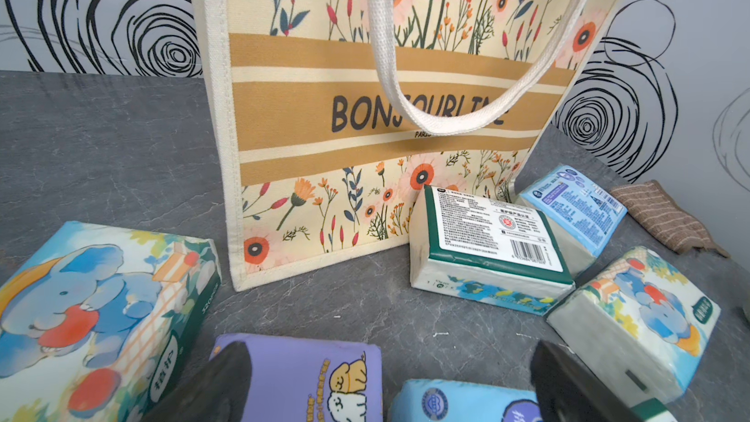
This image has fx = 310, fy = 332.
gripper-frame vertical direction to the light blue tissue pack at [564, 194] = down
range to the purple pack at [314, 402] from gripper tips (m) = 0.10
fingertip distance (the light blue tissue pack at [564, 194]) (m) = 0.35
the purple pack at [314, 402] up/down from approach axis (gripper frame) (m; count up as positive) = -0.08
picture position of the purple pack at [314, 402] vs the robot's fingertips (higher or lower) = lower
